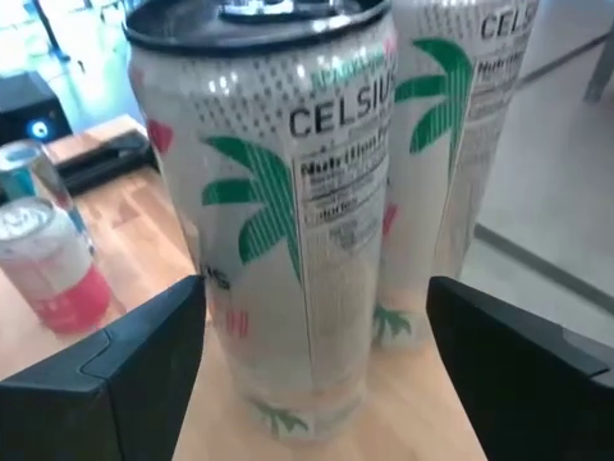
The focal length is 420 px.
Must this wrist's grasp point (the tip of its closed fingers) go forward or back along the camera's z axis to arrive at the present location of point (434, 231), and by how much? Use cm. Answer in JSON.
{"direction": "forward", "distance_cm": 3.6}

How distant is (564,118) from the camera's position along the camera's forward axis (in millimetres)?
2281

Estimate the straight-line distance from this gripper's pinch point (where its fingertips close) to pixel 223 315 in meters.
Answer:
0.03

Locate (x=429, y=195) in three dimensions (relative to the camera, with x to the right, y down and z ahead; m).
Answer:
(0.038, -0.011, 0.133)

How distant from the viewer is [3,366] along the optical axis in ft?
1.20

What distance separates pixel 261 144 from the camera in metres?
0.07

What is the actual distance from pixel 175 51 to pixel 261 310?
0.211 ft

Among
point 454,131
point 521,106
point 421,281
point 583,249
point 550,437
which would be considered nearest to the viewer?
point 550,437

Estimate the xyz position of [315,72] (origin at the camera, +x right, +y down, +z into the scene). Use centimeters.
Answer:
(0.1, -2.6, 6.9)

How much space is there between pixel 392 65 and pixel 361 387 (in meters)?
0.13

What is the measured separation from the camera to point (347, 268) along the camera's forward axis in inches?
4.14

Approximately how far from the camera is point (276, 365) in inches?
4.98

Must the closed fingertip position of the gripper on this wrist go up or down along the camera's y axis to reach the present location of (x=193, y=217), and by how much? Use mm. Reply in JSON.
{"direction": "up", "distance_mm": 21}

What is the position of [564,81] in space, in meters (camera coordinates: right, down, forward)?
(1.572, -0.910, 2.596)

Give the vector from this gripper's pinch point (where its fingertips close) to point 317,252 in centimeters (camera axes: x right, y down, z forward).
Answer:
(-0.3, -1.3, -1.4)

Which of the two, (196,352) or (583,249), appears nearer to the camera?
(196,352)

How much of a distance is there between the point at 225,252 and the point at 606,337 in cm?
155.2

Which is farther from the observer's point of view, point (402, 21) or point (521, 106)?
point (521, 106)

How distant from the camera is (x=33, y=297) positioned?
0.35 metres

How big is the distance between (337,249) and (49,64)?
4.15 m

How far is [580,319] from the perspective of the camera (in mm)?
1352

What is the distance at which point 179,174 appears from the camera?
0.09m

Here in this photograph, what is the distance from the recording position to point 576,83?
8.433 feet

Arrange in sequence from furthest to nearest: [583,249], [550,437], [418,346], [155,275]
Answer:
[583,249] > [155,275] > [418,346] > [550,437]

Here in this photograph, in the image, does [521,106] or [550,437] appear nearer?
[550,437]

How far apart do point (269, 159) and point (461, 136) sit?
69mm

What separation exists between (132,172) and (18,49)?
12.241ft
